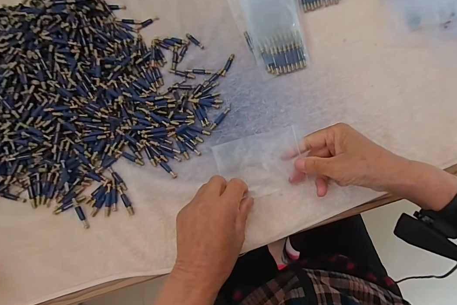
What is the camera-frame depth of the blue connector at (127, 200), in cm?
35.2
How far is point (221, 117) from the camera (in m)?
0.385
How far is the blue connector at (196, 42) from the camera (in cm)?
42.2
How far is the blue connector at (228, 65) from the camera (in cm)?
41.1
